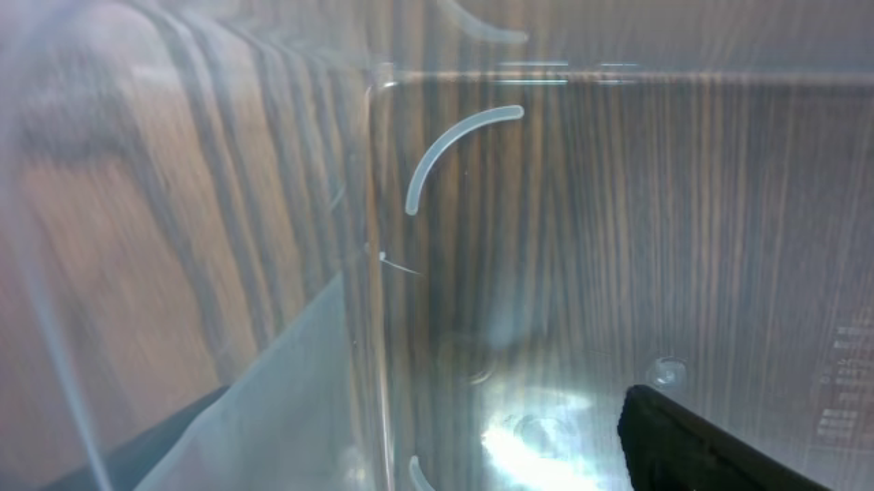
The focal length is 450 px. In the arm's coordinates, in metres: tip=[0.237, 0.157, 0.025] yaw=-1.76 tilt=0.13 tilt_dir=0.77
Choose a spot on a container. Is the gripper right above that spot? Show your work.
Container: pixel (396, 220)
Going straight down, the gripper lands at: (449, 312)
Offset right in the picture ≈ -0.015 m
Offset up in the picture ≈ 0.028 m
Picture right, in the arm's axes = (cos(yaw), sin(yaw)) = (cos(-1.76), sin(-1.76)) = (-0.188, -0.982)
Picture up, in the arm's axes = (-sin(yaw), cos(yaw)) = (0.982, -0.188)
Move = offset right * picture right + offset up * picture up = -0.015 * (-0.188, -0.982) + 0.028 * (0.982, -0.188) = (0.030, 0.009) m
Goal = tip + move = (0.237, 0.157) + (0.030, 0.009) = (0.267, 0.166) m
Distance to move = sqrt(0.030^2 + 0.009^2) = 0.031 m
Lined up (within 0.02 m)? 0.031 >= 0.02, so no
